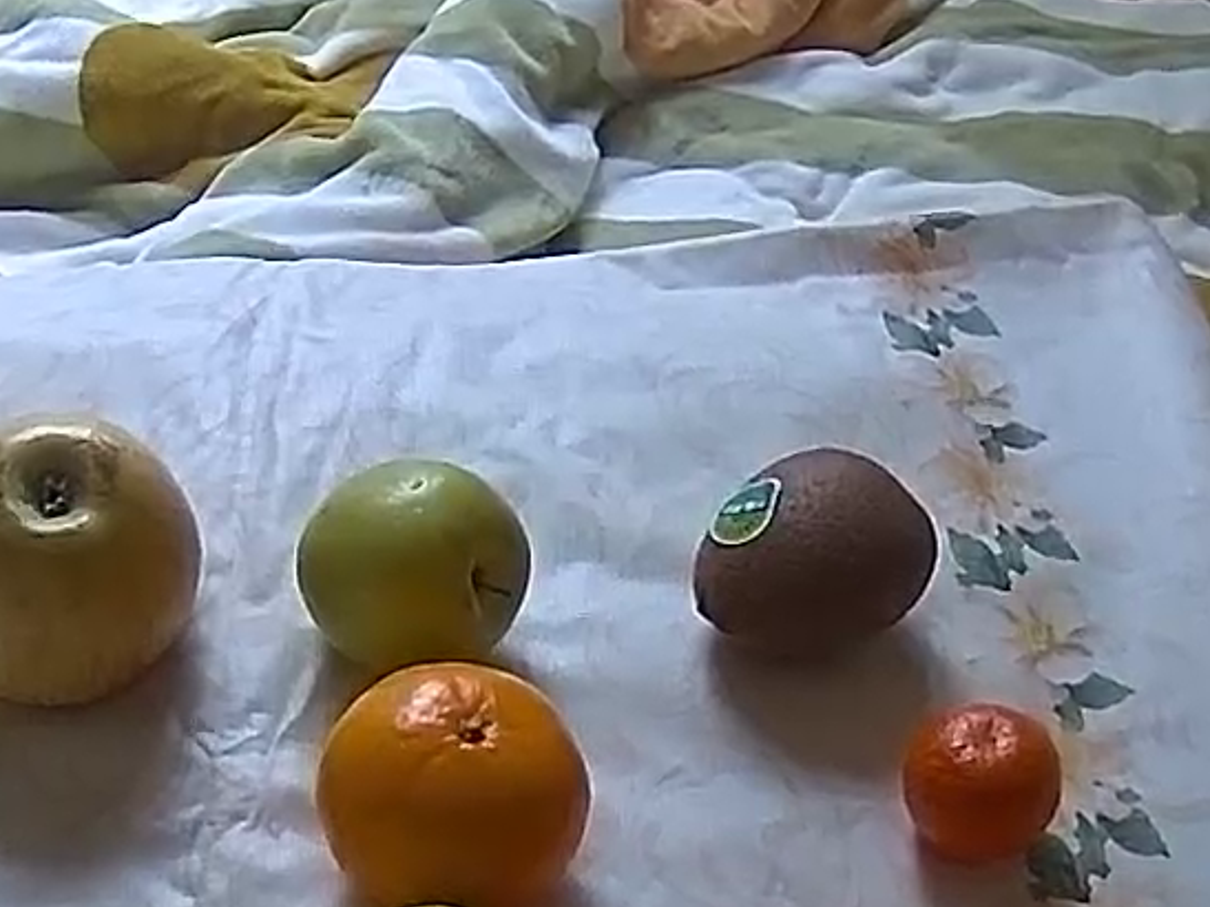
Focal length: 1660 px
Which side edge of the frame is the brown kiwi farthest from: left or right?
Left
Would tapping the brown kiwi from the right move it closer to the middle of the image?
Yes
